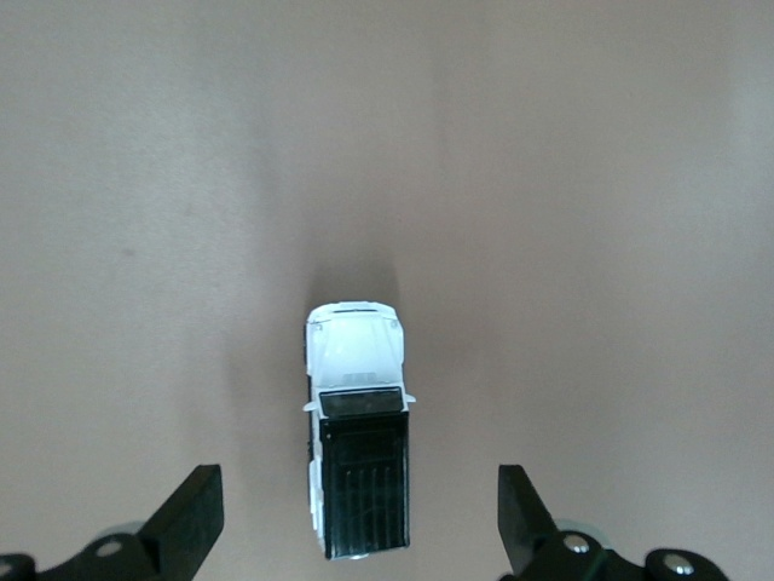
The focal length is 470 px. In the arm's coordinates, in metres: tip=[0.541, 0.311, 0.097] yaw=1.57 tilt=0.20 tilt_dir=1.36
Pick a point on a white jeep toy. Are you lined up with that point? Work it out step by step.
White jeep toy: at (358, 398)
Where the gripper would land: (346, 420)
Gap right in the image ≈ 0.007 m
Gap up in the image ≈ 0.007 m
Image right, in the arm's axes = (cos(yaw), sin(yaw)) = (cos(1.57), sin(1.57)) = (0.001, 1.000)
Image up, in the arm's axes = (-sin(yaw), cos(yaw)) = (-1.000, 0.001)
Move = gap right × image right + gap up × image up = 0.007 × (0.001, 1.000) + 0.007 × (-1.000, 0.001) = (-0.007, 0.007) m
Target = tip + move = (0.541, 0.311) + (-0.007, 0.007) = (0.534, 0.318) m
Length of the move = √((-0.007)² + 0.007²) = 0.010 m
Lined up (within 0.02 m)? 0.010 < 0.02, so yes
